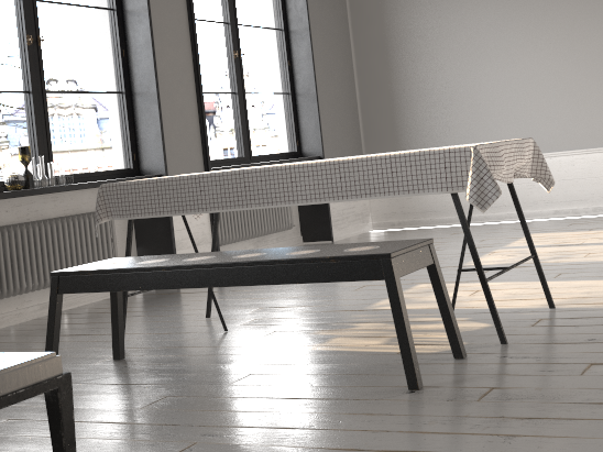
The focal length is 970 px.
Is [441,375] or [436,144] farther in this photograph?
[436,144]

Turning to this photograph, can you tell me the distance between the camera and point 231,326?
502 centimetres

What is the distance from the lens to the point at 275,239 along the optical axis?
28.4 feet

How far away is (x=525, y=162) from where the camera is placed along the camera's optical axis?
430cm

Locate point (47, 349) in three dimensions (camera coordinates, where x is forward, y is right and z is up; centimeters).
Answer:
(409, -102, -49)

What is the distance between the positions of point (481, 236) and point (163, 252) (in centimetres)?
259

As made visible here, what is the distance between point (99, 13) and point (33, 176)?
5.22 feet

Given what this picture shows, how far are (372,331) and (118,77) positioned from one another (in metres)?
3.33

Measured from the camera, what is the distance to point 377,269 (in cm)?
334

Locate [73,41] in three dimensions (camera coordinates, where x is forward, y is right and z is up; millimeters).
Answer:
(50793, -11834, 9610)

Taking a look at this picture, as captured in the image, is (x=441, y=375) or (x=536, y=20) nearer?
(x=441, y=375)

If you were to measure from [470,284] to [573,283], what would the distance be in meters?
0.62

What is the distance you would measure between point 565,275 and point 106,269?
263 cm

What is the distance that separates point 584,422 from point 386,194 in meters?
1.46

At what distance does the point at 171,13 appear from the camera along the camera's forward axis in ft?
23.2

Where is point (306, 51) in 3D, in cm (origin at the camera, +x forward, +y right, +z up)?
(880, 4, 159)

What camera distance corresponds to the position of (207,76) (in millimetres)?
60970

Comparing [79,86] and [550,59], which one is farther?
[79,86]

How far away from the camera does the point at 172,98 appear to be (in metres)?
7.02

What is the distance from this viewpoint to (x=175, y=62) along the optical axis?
7.08m

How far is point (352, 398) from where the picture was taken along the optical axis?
10.8ft

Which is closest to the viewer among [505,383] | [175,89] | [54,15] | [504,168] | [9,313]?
[505,383]

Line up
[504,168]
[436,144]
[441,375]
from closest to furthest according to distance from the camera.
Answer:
[441,375], [504,168], [436,144]
